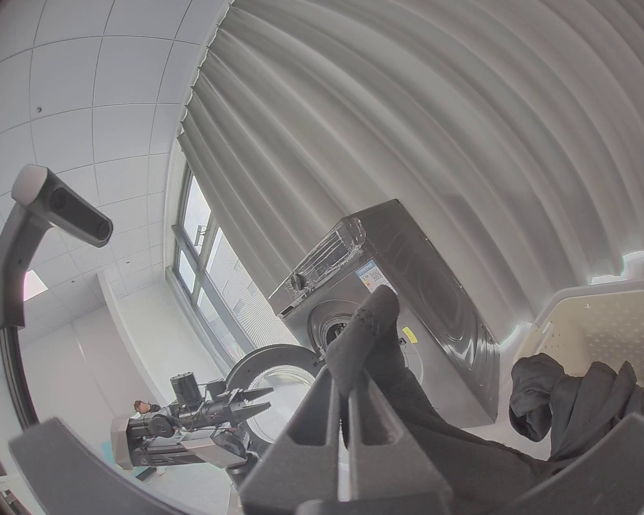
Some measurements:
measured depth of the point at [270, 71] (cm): 91.8
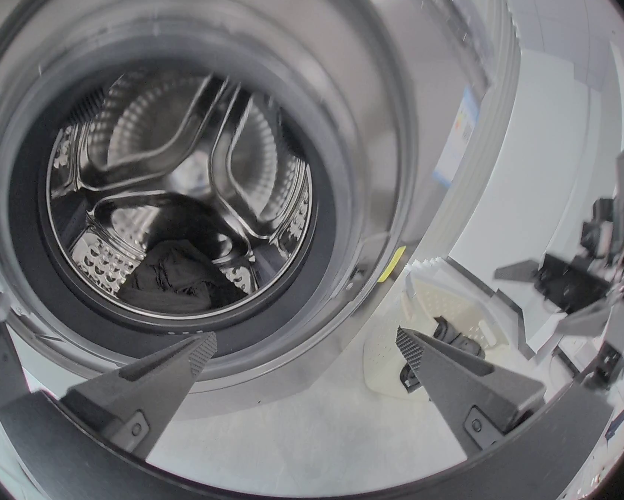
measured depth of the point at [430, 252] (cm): 164.9
